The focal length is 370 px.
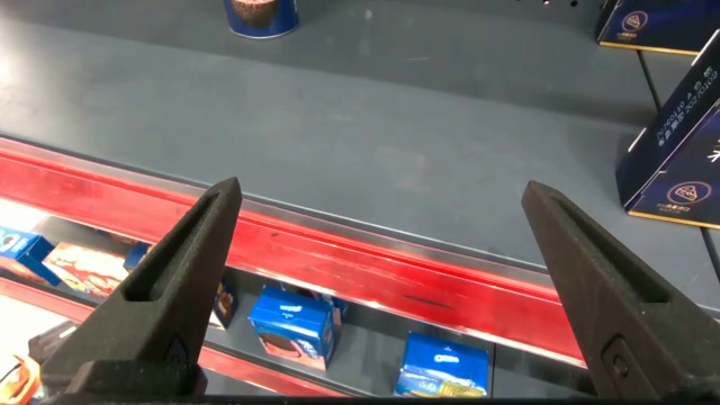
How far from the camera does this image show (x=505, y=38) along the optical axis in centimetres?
29.0

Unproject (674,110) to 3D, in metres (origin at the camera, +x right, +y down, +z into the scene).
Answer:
(0.141, -0.041, 0.163)

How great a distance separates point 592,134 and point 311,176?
17.3 centimetres

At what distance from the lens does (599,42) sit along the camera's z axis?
0.940ft

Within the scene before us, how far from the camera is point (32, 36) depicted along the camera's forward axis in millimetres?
295

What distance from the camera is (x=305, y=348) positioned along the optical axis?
42.9 cm

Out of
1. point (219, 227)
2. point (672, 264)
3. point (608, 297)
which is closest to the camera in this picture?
point (608, 297)

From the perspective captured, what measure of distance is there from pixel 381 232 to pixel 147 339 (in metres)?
0.128

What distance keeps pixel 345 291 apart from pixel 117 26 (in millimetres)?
295

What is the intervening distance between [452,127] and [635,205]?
104 mm

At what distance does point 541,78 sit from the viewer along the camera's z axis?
25.8 cm

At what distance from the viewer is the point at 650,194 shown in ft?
0.578

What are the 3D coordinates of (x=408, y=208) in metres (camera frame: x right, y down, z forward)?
(0.026, 0.003, 0.191)

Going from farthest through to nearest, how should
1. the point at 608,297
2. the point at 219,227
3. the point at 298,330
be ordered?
1. the point at 298,330
2. the point at 219,227
3. the point at 608,297

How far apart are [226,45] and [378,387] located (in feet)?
1.386

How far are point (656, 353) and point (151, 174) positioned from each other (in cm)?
22.3

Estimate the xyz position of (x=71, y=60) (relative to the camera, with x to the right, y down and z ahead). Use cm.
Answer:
(-21.7, -10.7, 27.5)

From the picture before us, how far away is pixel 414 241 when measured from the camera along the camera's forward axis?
0.180 metres

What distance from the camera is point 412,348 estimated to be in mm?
389

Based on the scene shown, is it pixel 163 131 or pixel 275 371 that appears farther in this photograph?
pixel 275 371

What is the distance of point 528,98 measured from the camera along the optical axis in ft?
0.800

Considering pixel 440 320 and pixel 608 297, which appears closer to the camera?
pixel 608 297

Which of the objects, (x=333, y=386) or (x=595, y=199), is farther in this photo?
(x=333, y=386)
